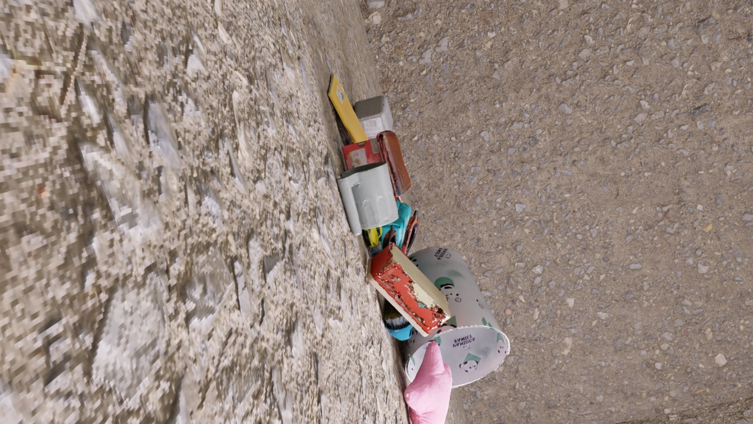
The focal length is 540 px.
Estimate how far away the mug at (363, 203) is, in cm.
94.4
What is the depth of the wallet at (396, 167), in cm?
101.9
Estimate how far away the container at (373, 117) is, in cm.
139.1
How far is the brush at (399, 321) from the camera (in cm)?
106.9
